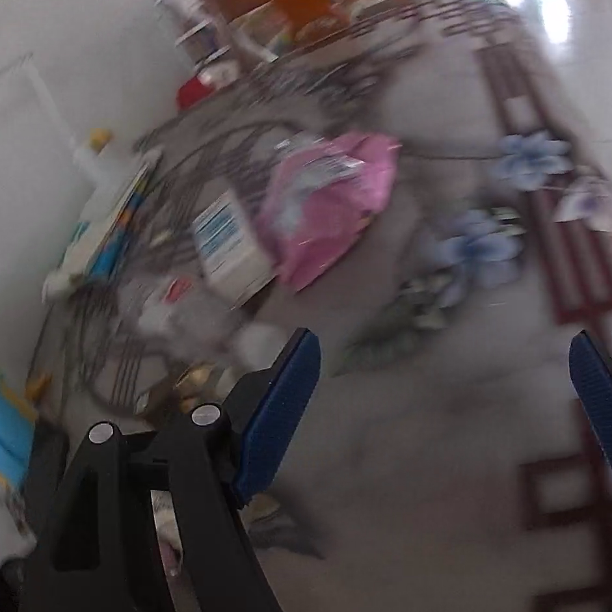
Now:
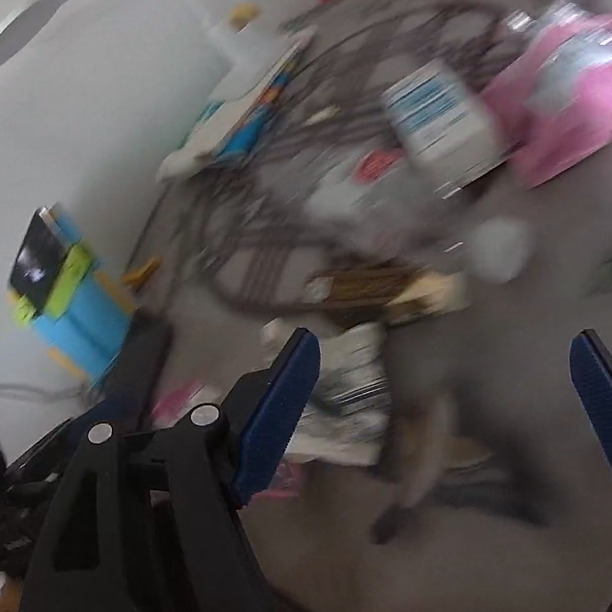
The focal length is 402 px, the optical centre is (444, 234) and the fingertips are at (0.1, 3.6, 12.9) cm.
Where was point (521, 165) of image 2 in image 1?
[283, 278]
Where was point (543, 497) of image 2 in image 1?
[319, 537]
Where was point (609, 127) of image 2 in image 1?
[350, 233]
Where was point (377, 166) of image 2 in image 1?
[180, 290]
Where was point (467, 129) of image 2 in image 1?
[241, 253]
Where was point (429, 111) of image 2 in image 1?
[218, 239]
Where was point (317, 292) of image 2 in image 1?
[142, 403]
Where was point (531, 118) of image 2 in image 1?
[279, 239]
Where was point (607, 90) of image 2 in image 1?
[336, 205]
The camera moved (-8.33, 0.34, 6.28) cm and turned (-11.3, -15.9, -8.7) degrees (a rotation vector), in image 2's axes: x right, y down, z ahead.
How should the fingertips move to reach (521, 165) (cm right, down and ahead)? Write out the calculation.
Match in image 1: (283, 278)
Lens distortion: too large to triangulate
Depth by eye ≈ 23.6 cm
Right of the camera = (x − centre x) × depth / focal length = (521 − 444) × 23.6 / 402 = 4.5 cm
Down from the camera = (y − centre y) × depth / focal length = (165 − 234) × 23.6 / 402 = -4.1 cm
From the fingertips = (right, down, depth) − fingertips = (4.5, -4.1, 23.6) − (0.1, 3.6, 12.9) = (4.4, -7.7, 10.7) cm
Between the fingers? no
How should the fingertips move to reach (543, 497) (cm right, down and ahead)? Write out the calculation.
Match in image 1: (319, 537)
Lens distortion: too large to triangulate
Depth by eye ≈ 14.8 cm
Right of the camera ≈ 4.4 cm
Down from the camera ≈ 11.9 cm
From the fingertips = (right, down, depth) − fingertips = (4.4, 11.9, 14.8) − (0.1, 3.6, 12.9) = (4.3, 8.3, 1.9) cm
Between the fingers? no
